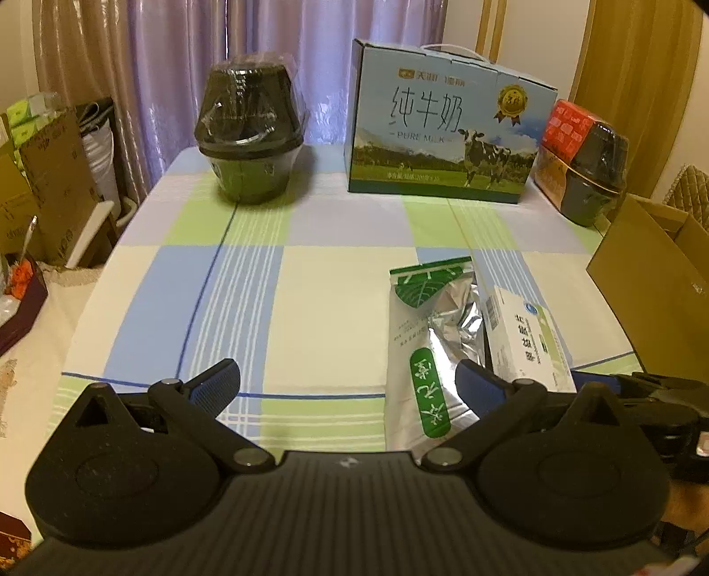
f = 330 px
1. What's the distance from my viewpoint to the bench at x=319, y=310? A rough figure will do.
30 cm
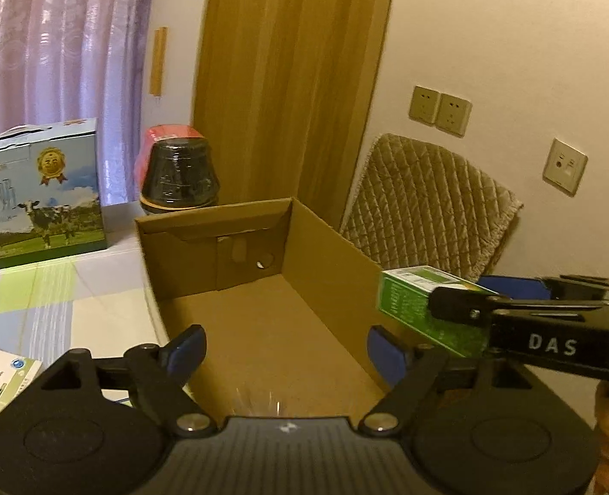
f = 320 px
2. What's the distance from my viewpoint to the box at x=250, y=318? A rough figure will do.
41 cm
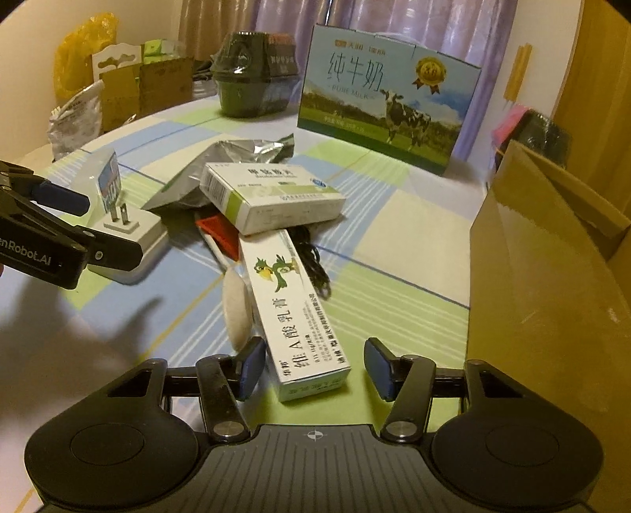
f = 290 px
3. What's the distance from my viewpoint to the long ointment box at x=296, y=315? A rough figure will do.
17 cm
